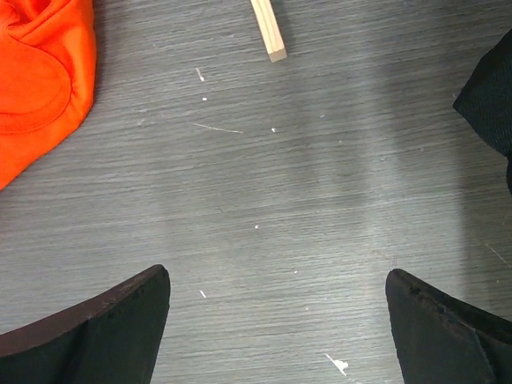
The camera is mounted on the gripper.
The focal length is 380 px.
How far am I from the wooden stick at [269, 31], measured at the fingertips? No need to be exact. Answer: 17 cm
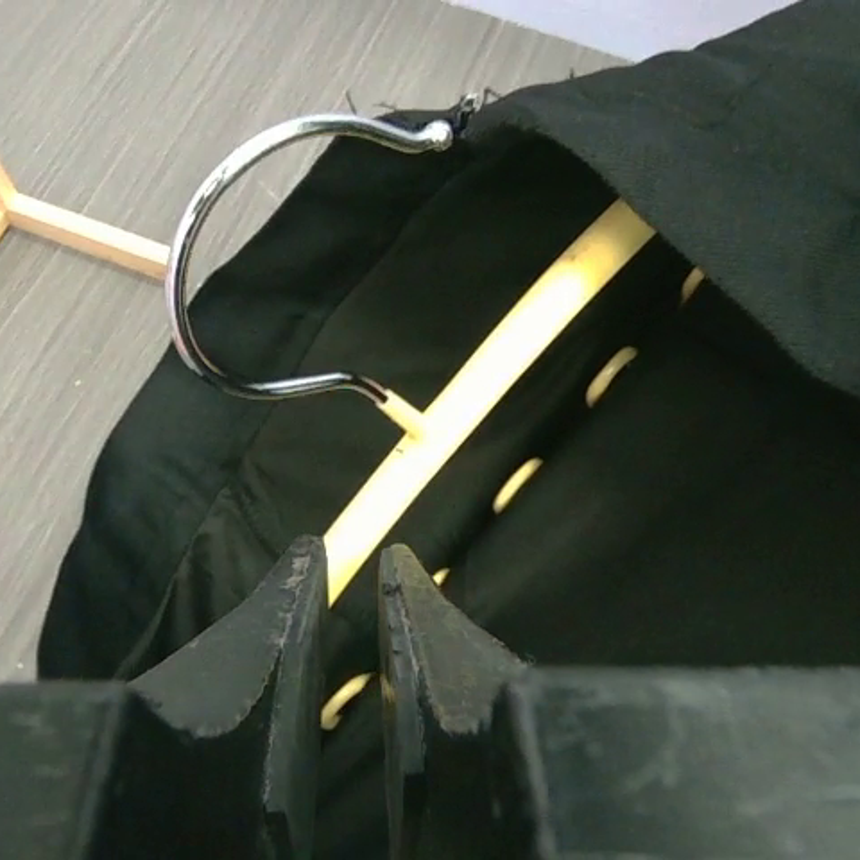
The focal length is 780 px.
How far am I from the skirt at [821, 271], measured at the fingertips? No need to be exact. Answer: 10 cm
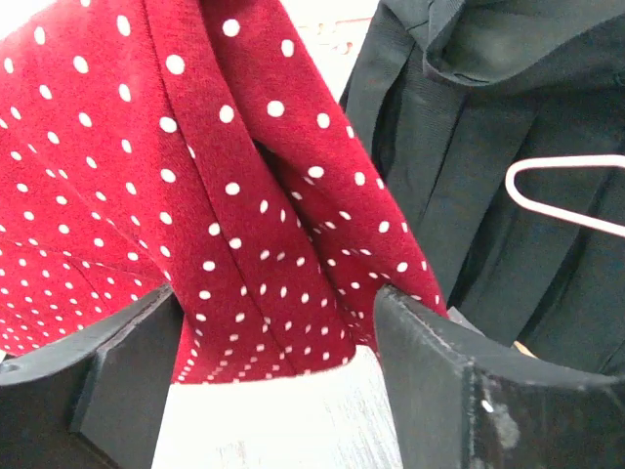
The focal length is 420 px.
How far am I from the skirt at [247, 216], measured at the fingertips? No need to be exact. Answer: 5 cm
